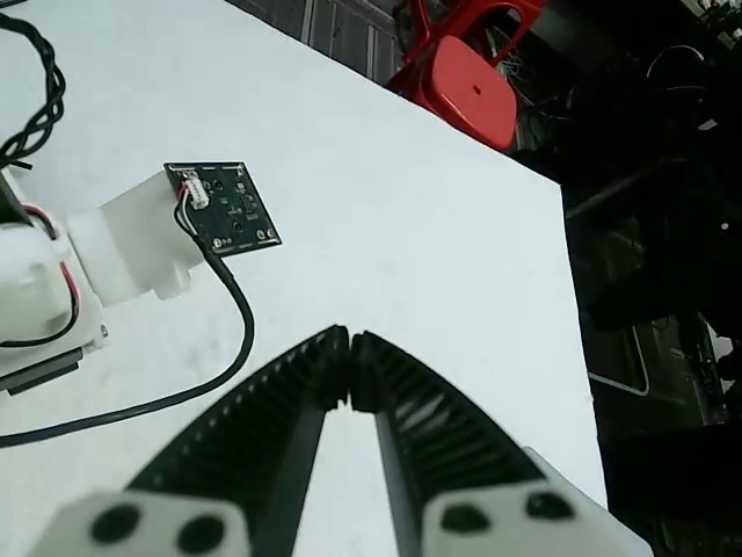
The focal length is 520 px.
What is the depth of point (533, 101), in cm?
238.5
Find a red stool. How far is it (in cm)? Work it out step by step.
Pixel: (452, 81)
Opposite edges: (419, 60), (515, 119)
Span in pixels = sqrt((515 - 419)**2 + (119 - 60)**2) = 113 px
Real span ~ 28.8 cm
Depth = focal length * real span / span in pixels = 520 * 28.8 / 113 = 132.5 cm
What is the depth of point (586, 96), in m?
2.02
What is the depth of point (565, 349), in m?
0.54
